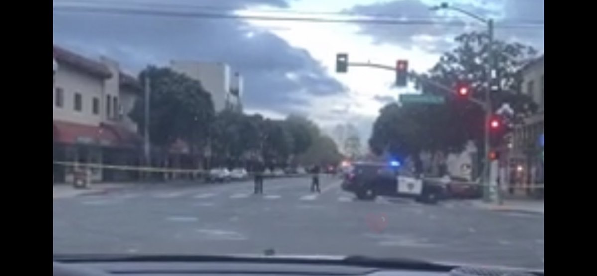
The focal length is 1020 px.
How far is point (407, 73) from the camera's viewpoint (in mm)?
36625

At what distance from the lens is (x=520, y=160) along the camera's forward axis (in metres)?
57.7

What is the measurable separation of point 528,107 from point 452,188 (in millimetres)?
6010

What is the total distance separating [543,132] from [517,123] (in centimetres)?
5029

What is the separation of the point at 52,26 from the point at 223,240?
16346mm

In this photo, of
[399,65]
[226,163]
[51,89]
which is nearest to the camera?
[51,89]

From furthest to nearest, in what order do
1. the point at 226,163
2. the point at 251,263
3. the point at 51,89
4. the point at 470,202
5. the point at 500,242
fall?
the point at 226,163 > the point at 470,202 > the point at 500,242 > the point at 251,263 > the point at 51,89

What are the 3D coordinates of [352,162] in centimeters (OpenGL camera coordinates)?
(240, -110, -4562)

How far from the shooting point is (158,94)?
51219 millimetres

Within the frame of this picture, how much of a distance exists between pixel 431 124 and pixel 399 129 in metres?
10.3

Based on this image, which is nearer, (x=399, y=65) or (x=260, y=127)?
(x=399, y=65)

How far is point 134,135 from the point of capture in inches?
2092

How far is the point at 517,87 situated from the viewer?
2030 inches

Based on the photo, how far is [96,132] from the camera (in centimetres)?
5162

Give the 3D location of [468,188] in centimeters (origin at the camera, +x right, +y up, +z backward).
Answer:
(803, -239, -4838)

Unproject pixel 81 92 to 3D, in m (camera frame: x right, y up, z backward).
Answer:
(-10.98, 2.30, -51.75)

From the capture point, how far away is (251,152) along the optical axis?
196 feet

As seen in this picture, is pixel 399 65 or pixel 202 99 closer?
pixel 399 65

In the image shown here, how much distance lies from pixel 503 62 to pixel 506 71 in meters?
0.51

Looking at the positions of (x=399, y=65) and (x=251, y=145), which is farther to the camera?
(x=251, y=145)

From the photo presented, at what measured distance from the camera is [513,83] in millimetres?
51812

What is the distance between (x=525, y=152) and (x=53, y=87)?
5271 centimetres

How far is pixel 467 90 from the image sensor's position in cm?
3825
